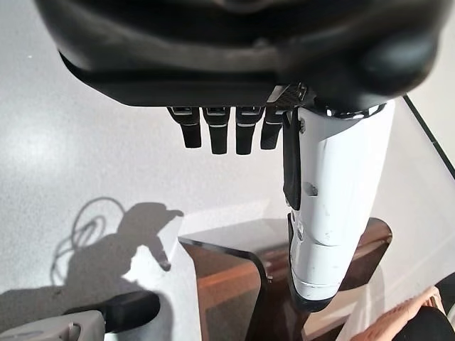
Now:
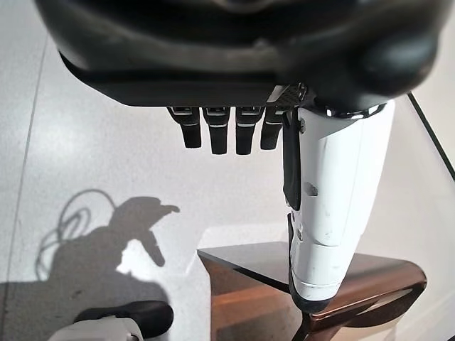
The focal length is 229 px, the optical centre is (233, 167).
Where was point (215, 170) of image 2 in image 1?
[188, 157]
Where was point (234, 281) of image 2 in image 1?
[219, 262]
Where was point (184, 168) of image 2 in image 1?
[156, 158]
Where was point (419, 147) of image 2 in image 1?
[396, 112]
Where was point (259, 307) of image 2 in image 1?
[246, 284]
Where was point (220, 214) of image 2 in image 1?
[199, 200]
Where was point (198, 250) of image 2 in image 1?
[179, 237]
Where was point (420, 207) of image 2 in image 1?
[401, 170]
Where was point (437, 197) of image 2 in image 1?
[417, 158]
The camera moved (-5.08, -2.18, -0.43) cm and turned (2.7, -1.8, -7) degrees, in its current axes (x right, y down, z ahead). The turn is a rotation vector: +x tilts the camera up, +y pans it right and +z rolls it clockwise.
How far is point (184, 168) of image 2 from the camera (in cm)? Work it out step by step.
In image 1: (156, 158)
Lens distortion: small
With the camera's turn undone = (156, 158) rotated by (-2.7, 1.8, 7) degrees = (165, 160)
Parallax in x = 165 - 184 = -19 px
Pixels from centre = 165 - 233 = -68 px
Depth = (focal length × move right - pixels from centre × move ahead) / parallax = (229 × (-5.08) - (-68) × (-0.43)) / (-19) = (-1163.32 - 29.24) / (-19) = -1192.56 / (-19) = 62.8 cm
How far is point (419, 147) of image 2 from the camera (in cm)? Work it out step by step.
In image 1: (396, 112)
Lens distortion: small
With the camera's turn undone = (396, 112) rotated by (-2.7, 1.8, 7) degrees = (411, 143)
Parallax in x = 411 - 419 = -8 px, too small to triangulate
Depth ≈ 132.0 cm
